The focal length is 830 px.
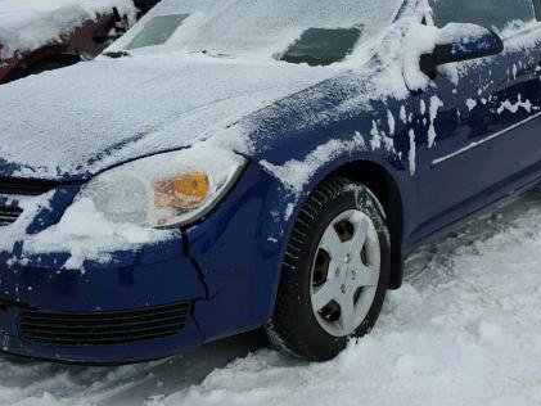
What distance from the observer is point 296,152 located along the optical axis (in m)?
2.61

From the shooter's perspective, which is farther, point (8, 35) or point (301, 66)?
point (8, 35)

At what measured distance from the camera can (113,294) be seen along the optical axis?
7.64 ft

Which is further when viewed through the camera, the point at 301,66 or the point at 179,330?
the point at 301,66

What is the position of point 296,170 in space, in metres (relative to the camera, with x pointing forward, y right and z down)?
(2.58, 0.08, -0.10)

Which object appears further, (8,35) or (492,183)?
(8,35)

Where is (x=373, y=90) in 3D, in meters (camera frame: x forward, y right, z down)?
(2.98, 0.37, -0.40)

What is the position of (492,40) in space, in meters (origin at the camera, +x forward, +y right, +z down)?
(3.31, 0.88, -0.64)

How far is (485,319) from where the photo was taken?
3213mm

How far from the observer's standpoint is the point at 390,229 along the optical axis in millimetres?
3114

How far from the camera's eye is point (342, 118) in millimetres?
2803

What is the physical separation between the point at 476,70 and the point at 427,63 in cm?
37

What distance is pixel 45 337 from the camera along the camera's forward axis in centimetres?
241

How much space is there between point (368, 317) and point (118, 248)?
1.06 meters

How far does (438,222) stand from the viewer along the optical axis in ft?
11.0

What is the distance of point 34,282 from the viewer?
232 cm

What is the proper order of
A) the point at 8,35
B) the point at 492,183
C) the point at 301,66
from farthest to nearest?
the point at 8,35, the point at 492,183, the point at 301,66

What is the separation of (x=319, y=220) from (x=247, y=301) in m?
0.36

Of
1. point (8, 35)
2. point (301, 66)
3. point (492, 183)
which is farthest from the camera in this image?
point (8, 35)

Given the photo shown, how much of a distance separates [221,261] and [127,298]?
0.95ft

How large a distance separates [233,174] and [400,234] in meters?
0.91

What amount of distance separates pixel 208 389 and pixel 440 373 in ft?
2.50

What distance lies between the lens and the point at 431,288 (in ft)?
11.6
